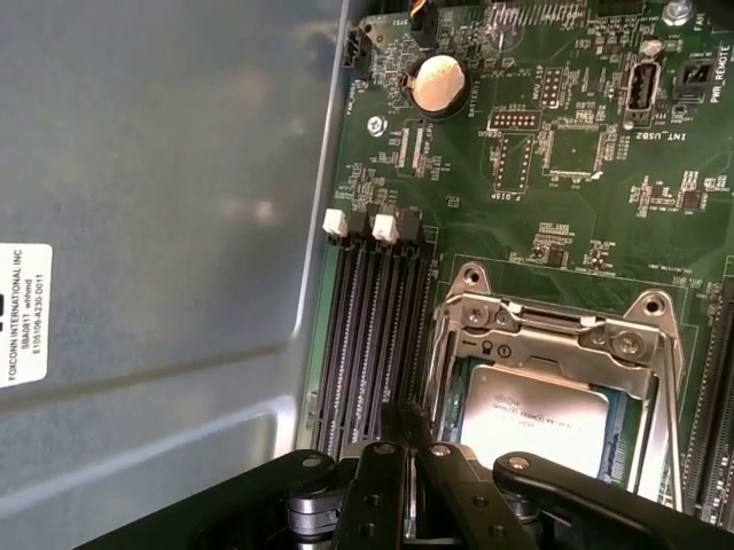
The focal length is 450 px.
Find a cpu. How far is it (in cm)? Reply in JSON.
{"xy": [539, 416], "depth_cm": 14.1}
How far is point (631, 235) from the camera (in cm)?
13.7
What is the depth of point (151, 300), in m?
0.120
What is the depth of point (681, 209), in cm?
13.1
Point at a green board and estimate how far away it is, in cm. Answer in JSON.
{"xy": [574, 172], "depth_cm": 14.4}
